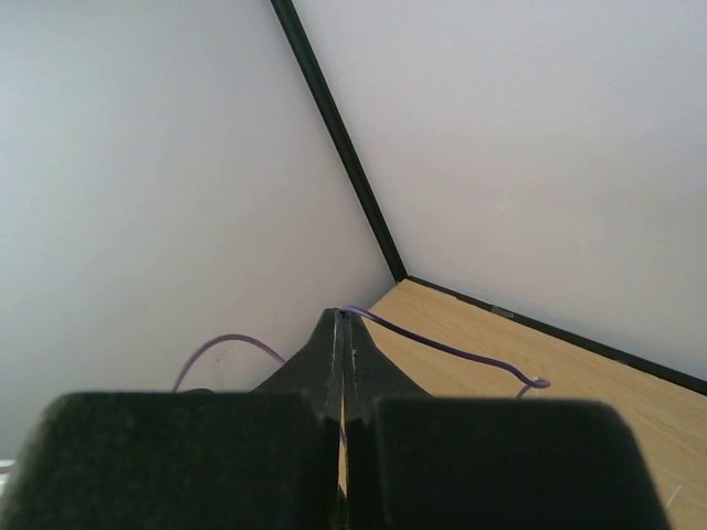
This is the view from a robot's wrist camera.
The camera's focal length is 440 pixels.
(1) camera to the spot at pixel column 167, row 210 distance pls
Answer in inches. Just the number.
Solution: 31.8
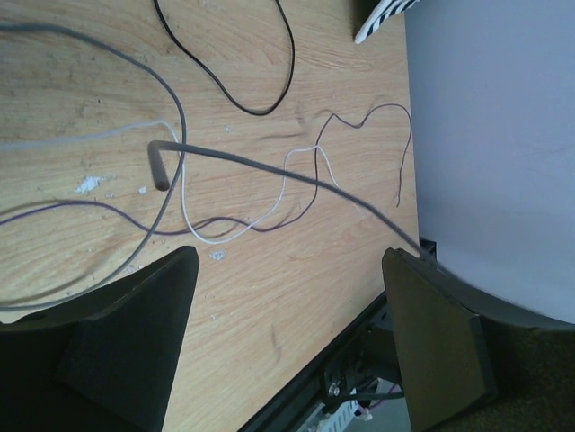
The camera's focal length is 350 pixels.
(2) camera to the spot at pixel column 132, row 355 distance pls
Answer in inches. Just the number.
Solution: 3.5
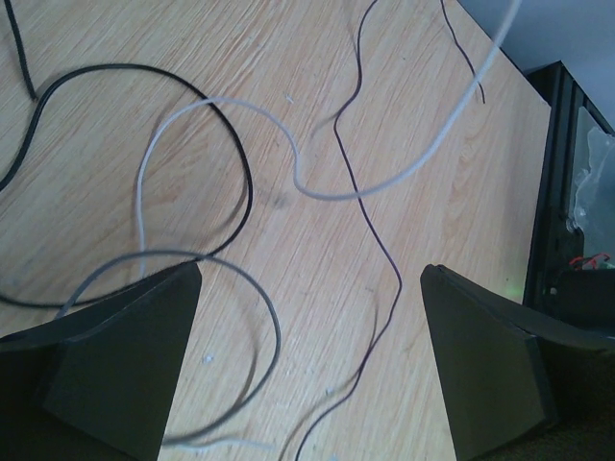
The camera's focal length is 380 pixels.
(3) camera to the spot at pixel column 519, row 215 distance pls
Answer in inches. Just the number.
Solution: 15.1
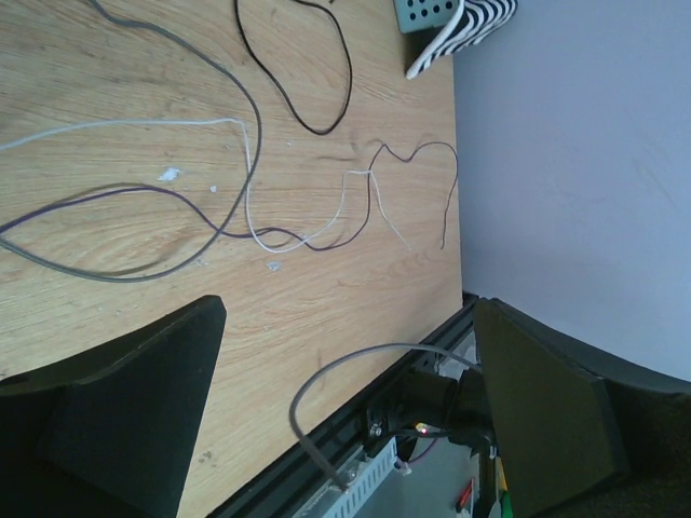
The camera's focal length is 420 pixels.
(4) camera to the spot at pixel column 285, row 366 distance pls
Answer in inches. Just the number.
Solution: 14.7
